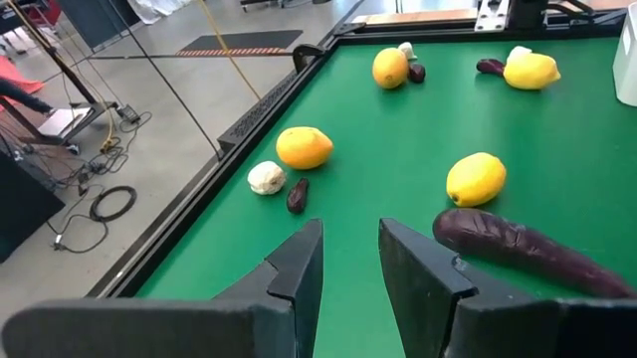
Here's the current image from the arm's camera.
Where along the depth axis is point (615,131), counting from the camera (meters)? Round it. 0.38
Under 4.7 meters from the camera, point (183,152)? Yes.
